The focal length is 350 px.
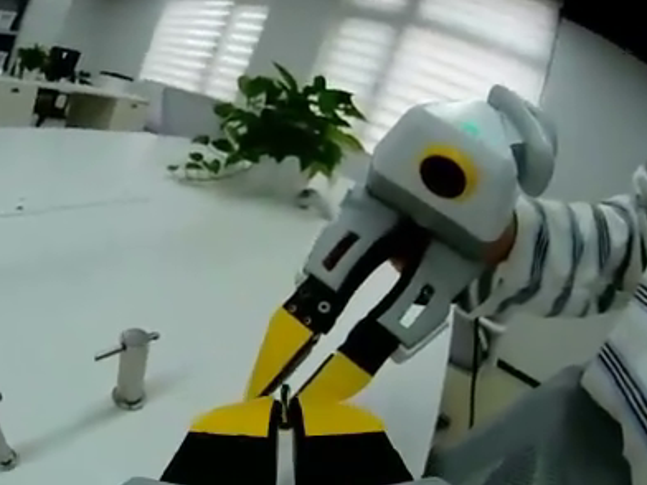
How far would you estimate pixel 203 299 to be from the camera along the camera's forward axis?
37.9 cm

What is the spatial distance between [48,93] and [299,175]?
134.98 inches

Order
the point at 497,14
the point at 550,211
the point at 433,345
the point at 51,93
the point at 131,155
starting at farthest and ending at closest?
the point at 51,93, the point at 497,14, the point at 131,155, the point at 433,345, the point at 550,211

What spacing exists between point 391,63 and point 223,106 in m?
1.963

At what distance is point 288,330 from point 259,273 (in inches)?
13.90

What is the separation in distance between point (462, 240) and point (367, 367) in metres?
0.078

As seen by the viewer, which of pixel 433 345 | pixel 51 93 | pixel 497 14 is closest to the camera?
pixel 433 345

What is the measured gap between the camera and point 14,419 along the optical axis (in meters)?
0.139

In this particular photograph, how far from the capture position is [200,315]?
1.144ft

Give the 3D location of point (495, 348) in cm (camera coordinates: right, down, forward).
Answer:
(63.9, 38.0, 112.5)

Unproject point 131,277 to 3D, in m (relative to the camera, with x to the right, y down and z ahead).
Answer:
(-0.217, 0.041, 0.353)

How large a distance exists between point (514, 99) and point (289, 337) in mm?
161

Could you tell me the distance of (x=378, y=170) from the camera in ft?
0.567

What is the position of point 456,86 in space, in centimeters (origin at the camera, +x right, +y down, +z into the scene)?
(98.4, -110.9, 221.7)

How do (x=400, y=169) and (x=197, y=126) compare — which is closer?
(x=400, y=169)

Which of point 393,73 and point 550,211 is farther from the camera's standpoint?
point 393,73

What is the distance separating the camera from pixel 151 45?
3328mm

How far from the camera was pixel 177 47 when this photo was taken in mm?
3172

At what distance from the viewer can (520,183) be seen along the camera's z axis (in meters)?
0.154

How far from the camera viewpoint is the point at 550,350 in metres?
2.115

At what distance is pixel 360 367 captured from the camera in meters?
0.149

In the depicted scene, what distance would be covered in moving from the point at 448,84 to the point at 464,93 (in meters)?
0.134

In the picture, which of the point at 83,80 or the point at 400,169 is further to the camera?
the point at 83,80
